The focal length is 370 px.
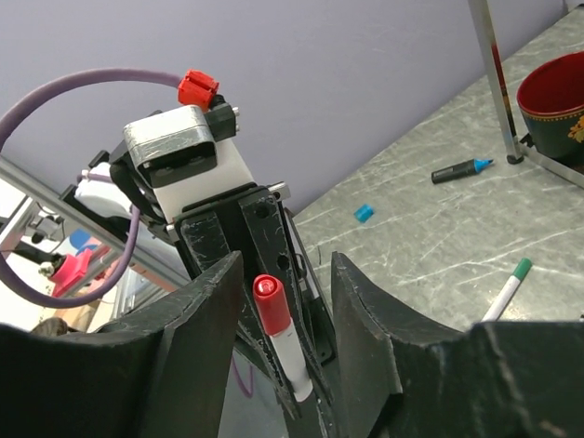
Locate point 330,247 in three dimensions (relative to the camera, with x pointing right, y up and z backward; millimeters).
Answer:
(74, -55, -698)

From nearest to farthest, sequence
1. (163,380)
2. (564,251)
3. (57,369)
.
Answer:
(57,369)
(163,380)
(564,251)

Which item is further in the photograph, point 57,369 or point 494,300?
point 494,300

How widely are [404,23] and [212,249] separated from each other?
2.149ft

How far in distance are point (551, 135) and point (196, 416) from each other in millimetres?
524

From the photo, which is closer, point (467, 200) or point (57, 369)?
point (57, 369)

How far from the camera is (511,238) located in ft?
1.632

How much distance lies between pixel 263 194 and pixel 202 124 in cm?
5.5

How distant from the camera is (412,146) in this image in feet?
2.416

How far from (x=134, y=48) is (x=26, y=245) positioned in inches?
38.63

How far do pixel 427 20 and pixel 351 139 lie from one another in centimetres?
26.2

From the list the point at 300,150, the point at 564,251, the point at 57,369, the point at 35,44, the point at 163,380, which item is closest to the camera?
the point at 57,369

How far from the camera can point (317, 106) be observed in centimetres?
72.6

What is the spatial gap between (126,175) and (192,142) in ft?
0.354

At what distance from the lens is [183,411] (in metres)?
0.077

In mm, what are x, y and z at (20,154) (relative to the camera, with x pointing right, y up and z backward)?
(-475, 113, -641)

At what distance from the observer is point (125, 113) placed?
0.645 metres

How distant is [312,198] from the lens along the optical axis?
0.844 metres

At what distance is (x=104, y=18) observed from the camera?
564 millimetres

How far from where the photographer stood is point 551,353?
0.105 ft

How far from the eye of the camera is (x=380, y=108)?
2.495 ft

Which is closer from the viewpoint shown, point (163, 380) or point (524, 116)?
point (163, 380)

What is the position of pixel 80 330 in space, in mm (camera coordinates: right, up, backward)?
(-1265, -667, -2193)
